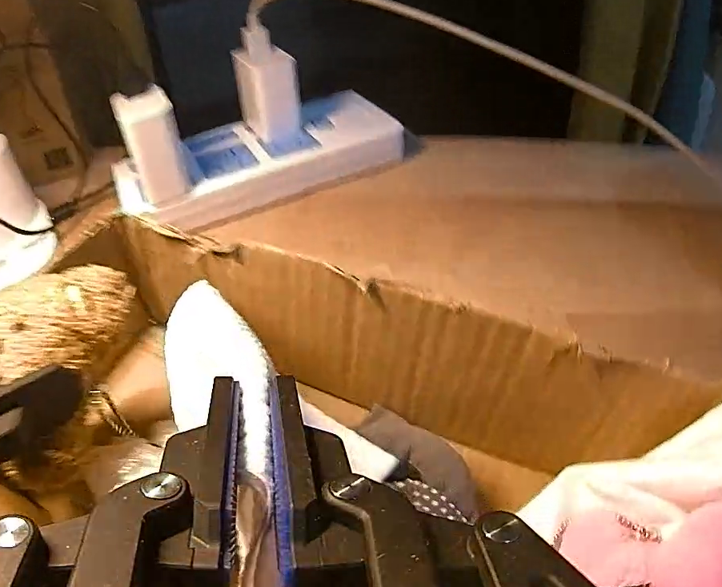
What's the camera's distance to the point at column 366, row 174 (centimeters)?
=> around 32.5 centimeters
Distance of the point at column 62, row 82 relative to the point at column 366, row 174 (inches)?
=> around 9.1 inches
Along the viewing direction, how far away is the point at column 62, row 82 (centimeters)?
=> around 28.2 centimeters
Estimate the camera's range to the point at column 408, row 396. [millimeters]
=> around 183 millimeters
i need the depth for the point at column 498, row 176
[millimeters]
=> around 321 millimeters
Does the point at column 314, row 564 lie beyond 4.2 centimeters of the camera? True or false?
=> true
